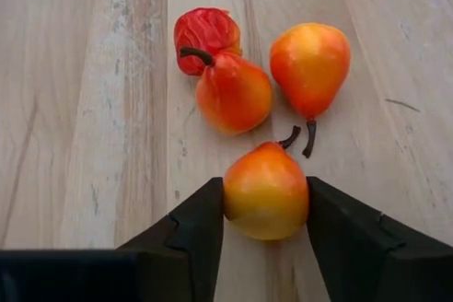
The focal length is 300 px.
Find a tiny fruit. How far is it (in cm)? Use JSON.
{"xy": [310, 50], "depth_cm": 10.8}
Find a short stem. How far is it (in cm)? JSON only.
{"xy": [288, 141], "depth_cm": 12.4}
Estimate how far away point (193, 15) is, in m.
0.12
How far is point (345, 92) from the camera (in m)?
0.13
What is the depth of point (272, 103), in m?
0.13
